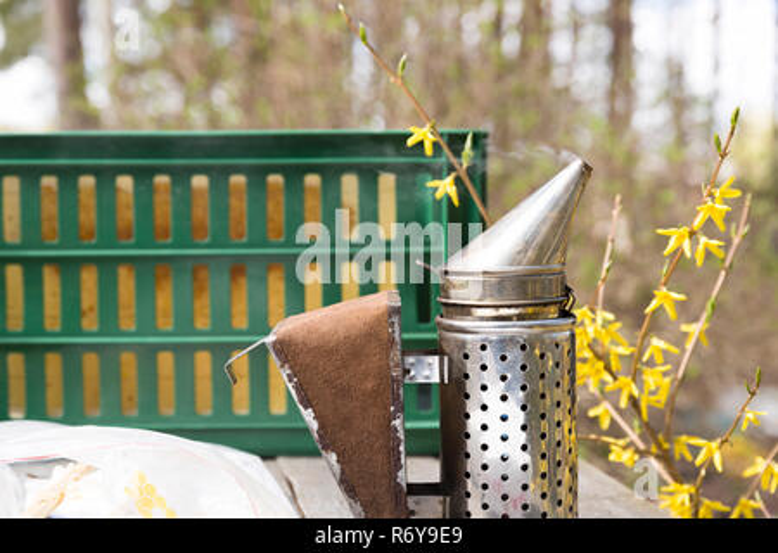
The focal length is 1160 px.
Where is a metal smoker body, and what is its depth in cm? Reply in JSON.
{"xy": [467, 367], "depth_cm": 83.9}
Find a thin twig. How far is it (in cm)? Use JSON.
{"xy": [678, 256], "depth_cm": 96.2}
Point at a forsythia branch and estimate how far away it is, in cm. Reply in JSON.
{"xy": [704, 315], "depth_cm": 101.5}
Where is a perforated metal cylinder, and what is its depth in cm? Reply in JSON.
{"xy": [509, 419], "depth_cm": 83.5}
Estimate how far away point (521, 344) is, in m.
0.83
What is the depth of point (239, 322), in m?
1.14
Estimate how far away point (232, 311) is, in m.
1.13
